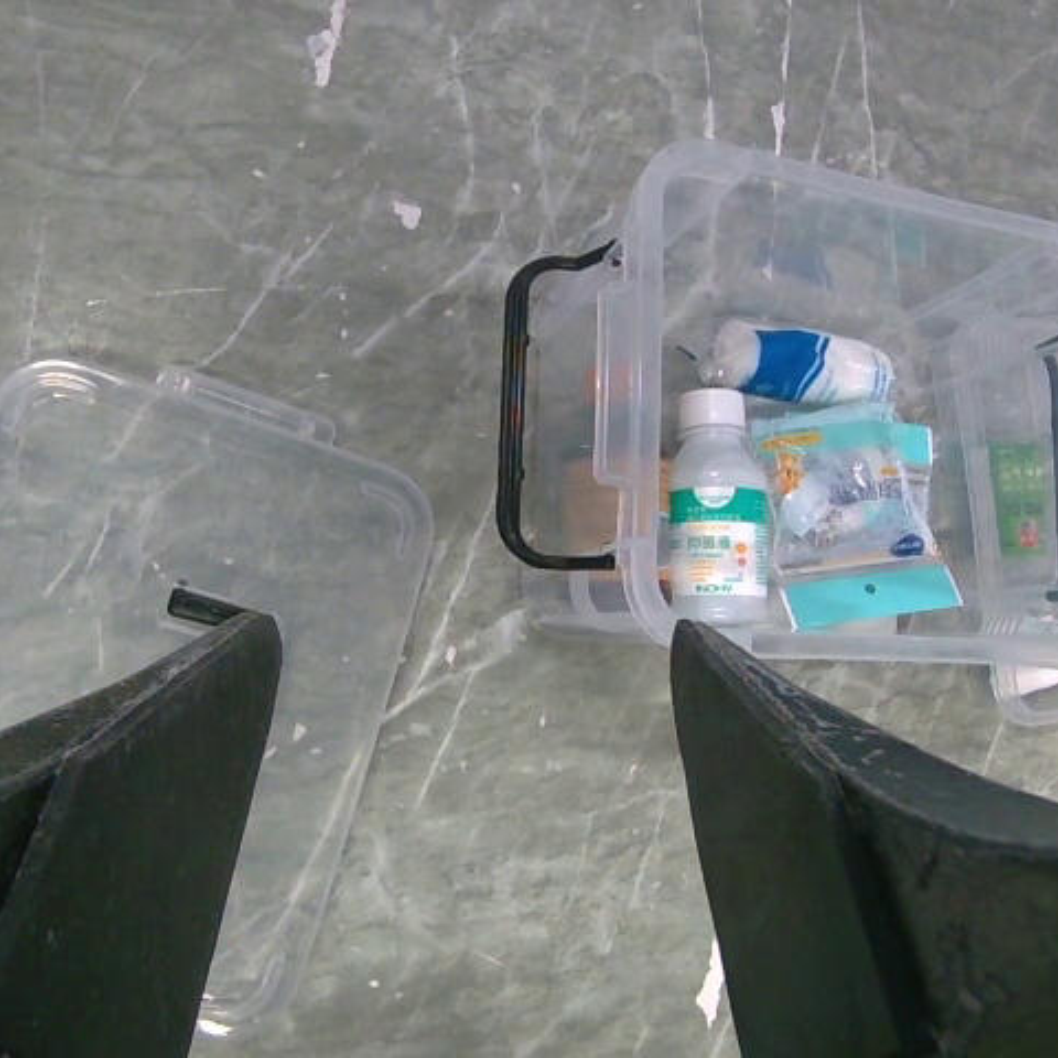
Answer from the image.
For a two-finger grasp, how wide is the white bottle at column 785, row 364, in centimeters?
3.0 cm
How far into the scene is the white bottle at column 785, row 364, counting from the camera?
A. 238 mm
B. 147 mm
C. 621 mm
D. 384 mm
D
